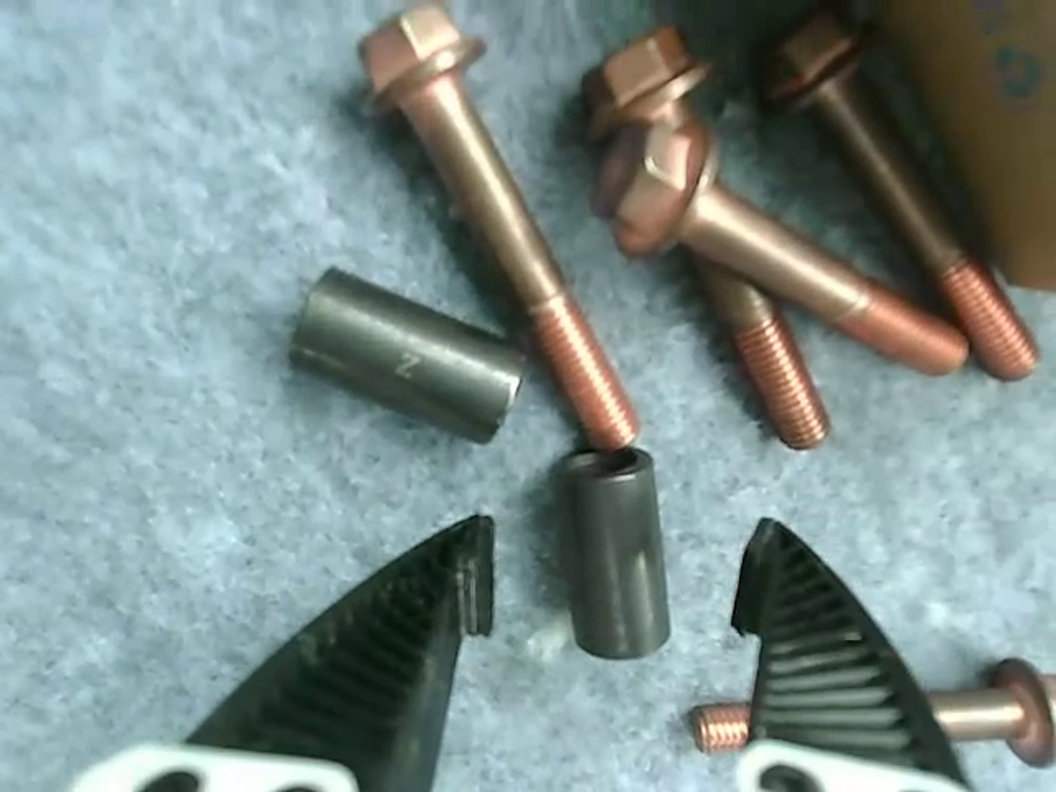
Tell me if the dark sleeve would slide into a 1.1 in opening without touching the sides.

yes

distance camera the copper bolts
Answer in inches.

4 in

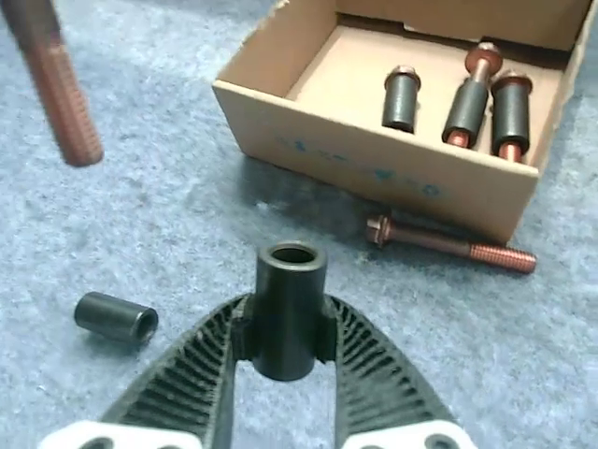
distance camera the spare sleeve located at (x=117, y=317)
Answer in inches.

8 in

